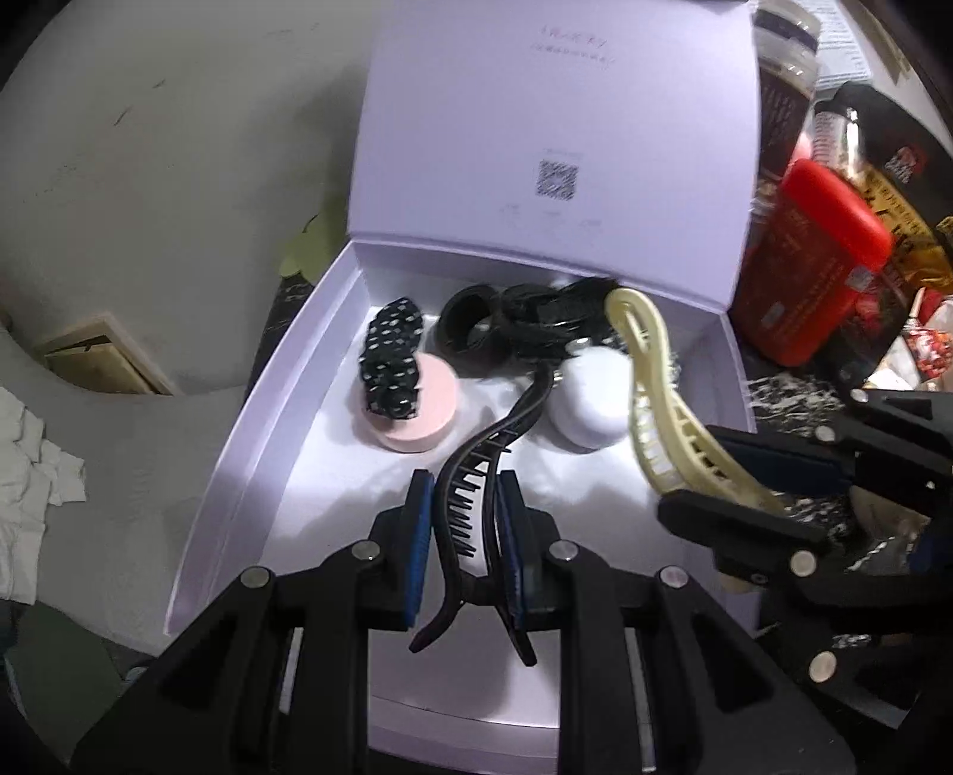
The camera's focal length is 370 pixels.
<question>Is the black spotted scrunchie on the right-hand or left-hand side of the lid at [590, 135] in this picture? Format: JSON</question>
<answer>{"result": "left"}</answer>
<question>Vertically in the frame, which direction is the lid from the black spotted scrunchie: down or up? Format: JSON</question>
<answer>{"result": "up"}</answer>
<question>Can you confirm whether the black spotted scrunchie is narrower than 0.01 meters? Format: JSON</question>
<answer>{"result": false}</answer>
